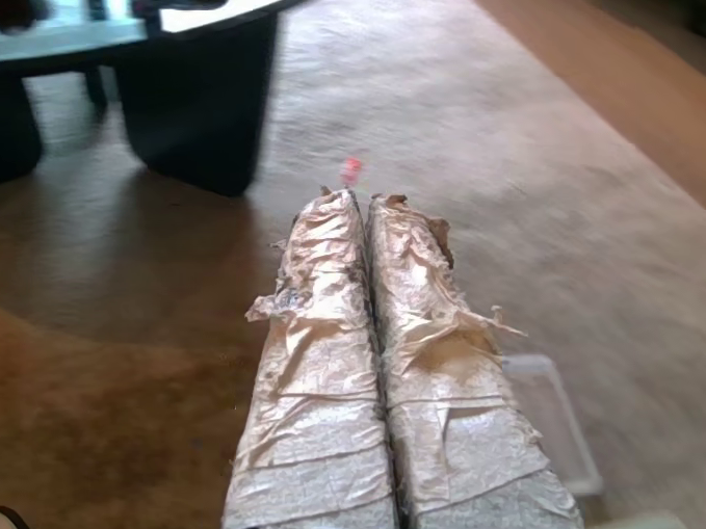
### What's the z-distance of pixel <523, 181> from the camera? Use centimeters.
115.3 cm

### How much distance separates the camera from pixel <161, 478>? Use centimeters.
74.7 cm

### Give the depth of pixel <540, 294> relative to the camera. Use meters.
0.980 m

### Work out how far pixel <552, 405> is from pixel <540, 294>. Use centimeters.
18.7 cm

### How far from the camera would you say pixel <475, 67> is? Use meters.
1.400 m

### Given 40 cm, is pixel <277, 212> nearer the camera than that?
No

